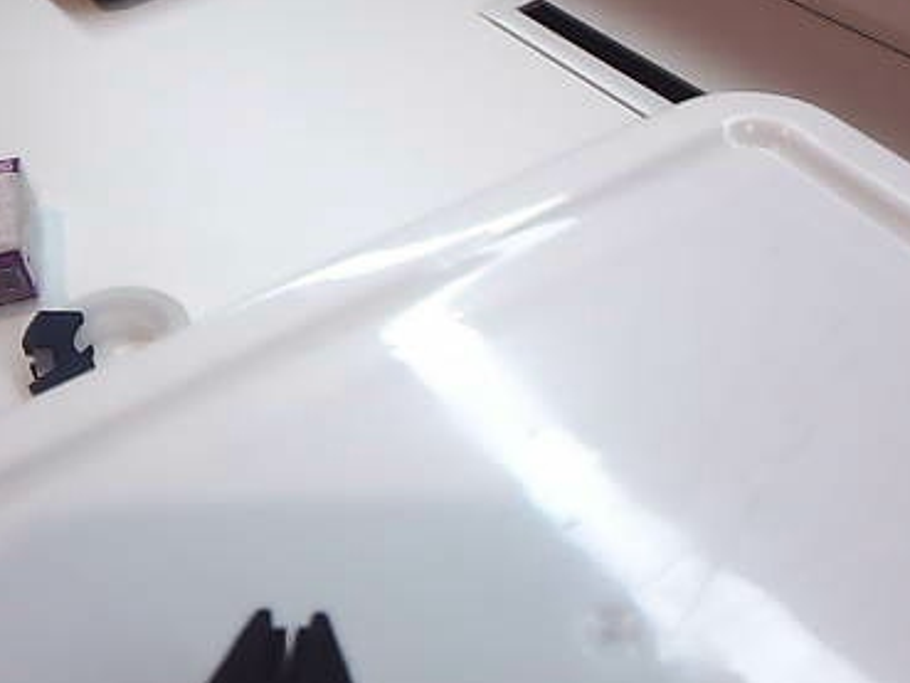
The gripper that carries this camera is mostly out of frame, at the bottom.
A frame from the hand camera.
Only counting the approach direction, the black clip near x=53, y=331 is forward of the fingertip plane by 245 mm.
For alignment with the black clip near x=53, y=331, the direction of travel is left.
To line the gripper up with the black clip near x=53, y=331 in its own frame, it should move 115 mm left and 152 mm down.
